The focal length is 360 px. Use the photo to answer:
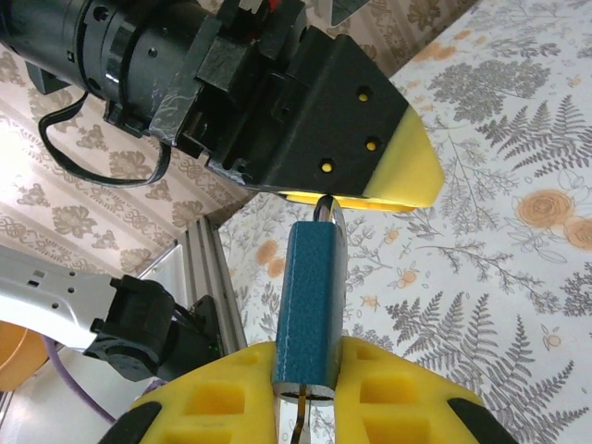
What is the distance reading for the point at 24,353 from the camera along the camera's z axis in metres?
0.675

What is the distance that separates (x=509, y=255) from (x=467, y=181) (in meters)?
0.100

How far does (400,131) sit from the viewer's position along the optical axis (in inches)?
4.73

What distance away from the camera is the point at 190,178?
2.159 feet

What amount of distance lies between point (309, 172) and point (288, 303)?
2.22 inches

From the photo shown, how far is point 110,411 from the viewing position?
1.672ft

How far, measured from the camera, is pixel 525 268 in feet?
0.948

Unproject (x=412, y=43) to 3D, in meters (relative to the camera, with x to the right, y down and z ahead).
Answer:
(0.207, -0.326, 0.654)

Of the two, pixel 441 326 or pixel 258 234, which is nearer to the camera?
pixel 441 326

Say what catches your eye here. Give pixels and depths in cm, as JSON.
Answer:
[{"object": "blue padlock", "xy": [310, 304], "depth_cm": 7.6}]

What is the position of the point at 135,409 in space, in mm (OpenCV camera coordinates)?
(-28, 33, 62)

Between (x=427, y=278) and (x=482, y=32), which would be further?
(x=482, y=32)

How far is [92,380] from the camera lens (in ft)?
1.917

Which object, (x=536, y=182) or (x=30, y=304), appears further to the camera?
(x=536, y=182)

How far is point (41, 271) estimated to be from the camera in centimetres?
31.5

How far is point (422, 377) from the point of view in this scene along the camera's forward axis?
0.229 ft

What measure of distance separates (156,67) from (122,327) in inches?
11.36

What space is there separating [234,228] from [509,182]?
0.405 metres
